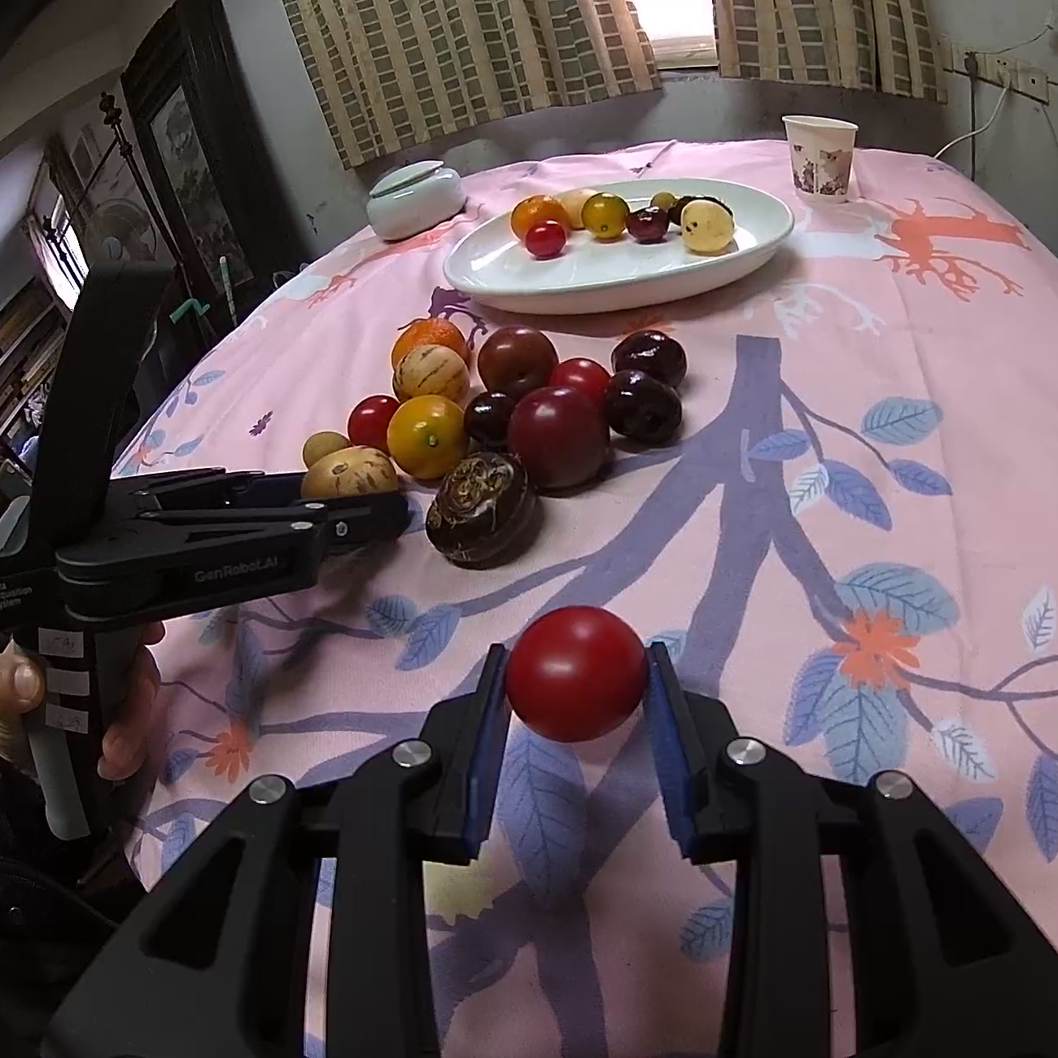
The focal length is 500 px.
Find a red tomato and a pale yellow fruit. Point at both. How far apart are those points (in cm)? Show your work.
Red tomato: at (575, 674), depth ≈ 10.1 cm
Pale yellow fruit: at (349, 472), depth ≈ 19.3 cm
Offset in the image plane ≈ 11.0 cm
Depth offset = 19.3 − 10.1 = 9.2 cm
Distance = √(offset in the image plane² + depth offset²) = √(11.0² + 9.2²) = 14.3 cm
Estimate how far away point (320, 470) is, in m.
0.200
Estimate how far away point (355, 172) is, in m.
1.151
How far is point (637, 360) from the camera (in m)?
0.210
